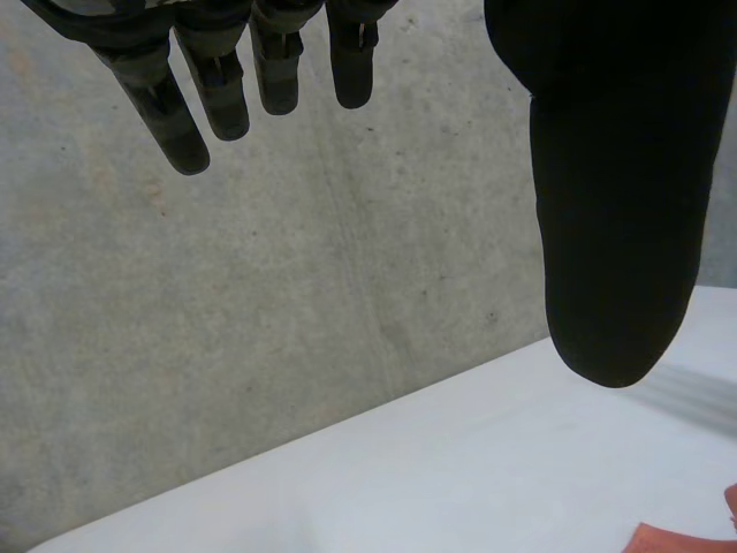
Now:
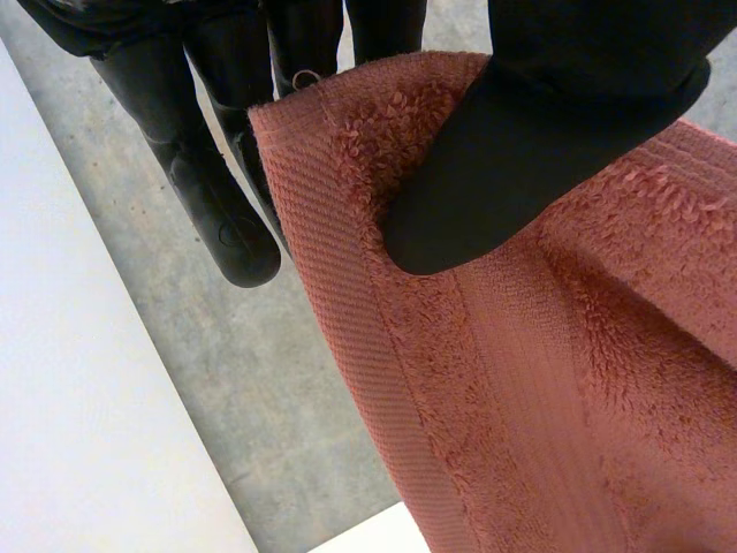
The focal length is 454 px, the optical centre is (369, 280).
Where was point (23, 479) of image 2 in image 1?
out of view
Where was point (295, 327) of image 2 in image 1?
[82, 303]
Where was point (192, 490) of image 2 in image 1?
out of view
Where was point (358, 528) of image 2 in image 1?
[115, 516]
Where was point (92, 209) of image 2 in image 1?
out of view
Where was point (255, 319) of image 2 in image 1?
[32, 286]
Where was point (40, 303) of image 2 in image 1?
out of view
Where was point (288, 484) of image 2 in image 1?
[41, 468]
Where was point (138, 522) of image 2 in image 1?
out of view
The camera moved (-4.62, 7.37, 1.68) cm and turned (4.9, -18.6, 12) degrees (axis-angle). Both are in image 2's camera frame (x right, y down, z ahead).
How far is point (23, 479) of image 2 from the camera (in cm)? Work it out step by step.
Same point in image 1: out of view, so can't triangulate
Estimated depth ≈ 35.3 cm
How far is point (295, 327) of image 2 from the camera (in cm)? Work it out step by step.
Same point in image 1: (82, 303)
Lens distortion: small
With the camera's turn undone = (82, 303) rotated by (-4.9, 18.6, -12) degrees = (268, 375)
Shift in y = 375 - 327 = 48 px
Pixels from centre = 375 - 280 = 95 px
Depth = (focal length × move down - pixels from centre × move ahead) / shift = (454 × 7.37 - 95 × 1.68) / 48 = (3345.98 - 159.6) / 48 = 3186.38 / 48 = 66.4 cm
